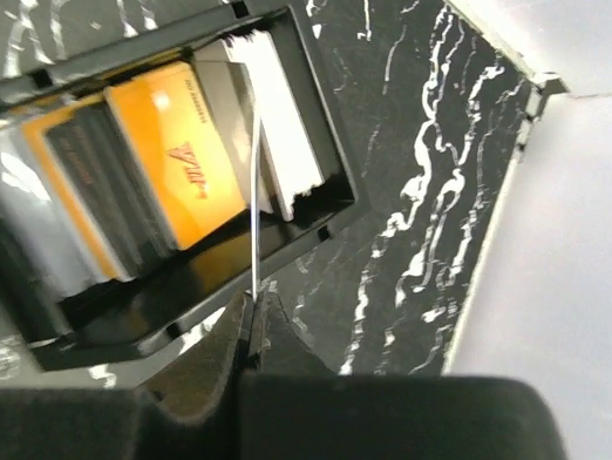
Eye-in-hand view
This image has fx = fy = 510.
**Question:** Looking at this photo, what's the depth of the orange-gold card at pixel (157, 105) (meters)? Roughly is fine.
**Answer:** 0.27 m

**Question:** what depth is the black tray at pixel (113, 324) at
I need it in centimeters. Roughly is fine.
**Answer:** 24 cm

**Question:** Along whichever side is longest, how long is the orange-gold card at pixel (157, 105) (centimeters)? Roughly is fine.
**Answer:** 9 cm

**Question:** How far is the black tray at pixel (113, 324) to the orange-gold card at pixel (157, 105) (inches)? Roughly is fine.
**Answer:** 5 in

